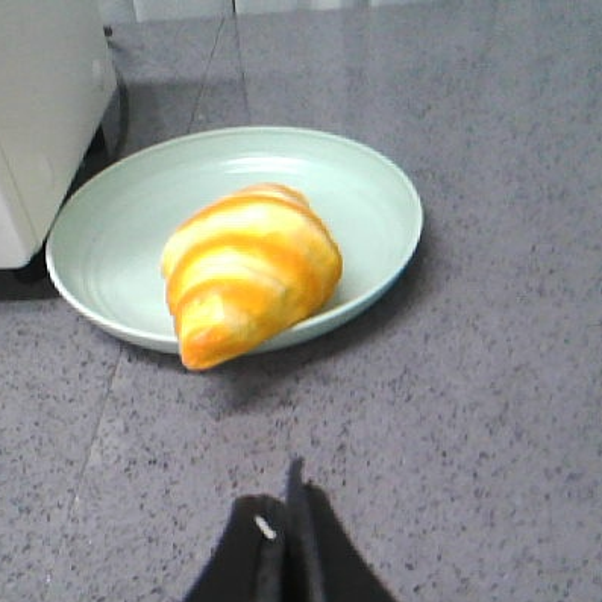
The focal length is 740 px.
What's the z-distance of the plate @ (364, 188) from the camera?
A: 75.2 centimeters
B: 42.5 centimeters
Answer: B
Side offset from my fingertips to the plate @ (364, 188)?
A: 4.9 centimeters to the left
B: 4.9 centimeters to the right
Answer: B
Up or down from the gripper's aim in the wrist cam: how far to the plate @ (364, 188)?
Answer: 0.6 centimeters up
